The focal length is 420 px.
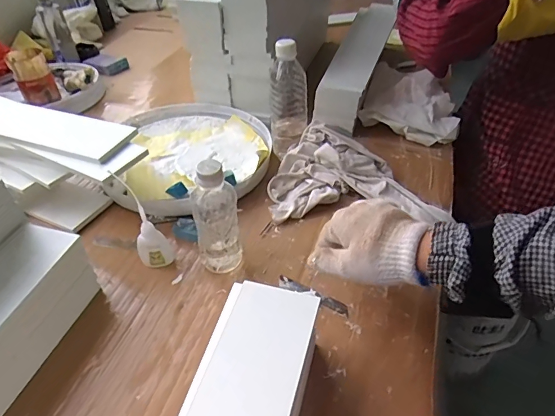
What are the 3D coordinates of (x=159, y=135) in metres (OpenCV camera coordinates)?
(-0.223, -0.137, 0.798)

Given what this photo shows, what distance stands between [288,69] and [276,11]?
23.22 inches

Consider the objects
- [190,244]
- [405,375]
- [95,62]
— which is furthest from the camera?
[95,62]

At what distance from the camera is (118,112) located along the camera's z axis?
0.925 m

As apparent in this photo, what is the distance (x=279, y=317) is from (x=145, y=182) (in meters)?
0.382

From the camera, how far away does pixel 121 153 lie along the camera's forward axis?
56.6cm

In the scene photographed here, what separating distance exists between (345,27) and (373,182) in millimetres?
832

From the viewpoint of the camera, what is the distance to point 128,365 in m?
0.475

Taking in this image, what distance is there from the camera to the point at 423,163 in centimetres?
77.3

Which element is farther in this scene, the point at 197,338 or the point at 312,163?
the point at 312,163

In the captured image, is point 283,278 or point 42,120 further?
point 42,120

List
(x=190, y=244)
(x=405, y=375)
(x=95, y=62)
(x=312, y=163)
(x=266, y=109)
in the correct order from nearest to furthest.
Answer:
1. (x=405, y=375)
2. (x=190, y=244)
3. (x=312, y=163)
4. (x=266, y=109)
5. (x=95, y=62)

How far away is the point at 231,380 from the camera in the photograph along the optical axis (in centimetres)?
37.3

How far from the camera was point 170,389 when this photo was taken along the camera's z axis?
0.455 m

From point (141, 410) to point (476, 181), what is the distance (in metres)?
0.752

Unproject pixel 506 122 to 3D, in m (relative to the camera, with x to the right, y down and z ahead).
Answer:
(0.444, -0.166, 0.811)

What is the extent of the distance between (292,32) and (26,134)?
0.864 meters

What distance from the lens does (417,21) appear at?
72.7 centimetres

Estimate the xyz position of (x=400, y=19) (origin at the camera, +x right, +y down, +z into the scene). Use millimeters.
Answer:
(232, -355, 789)

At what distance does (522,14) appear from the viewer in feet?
2.074

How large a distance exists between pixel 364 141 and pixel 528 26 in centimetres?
32.0

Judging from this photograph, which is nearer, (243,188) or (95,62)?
(243,188)

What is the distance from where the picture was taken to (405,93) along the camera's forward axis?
0.939 meters
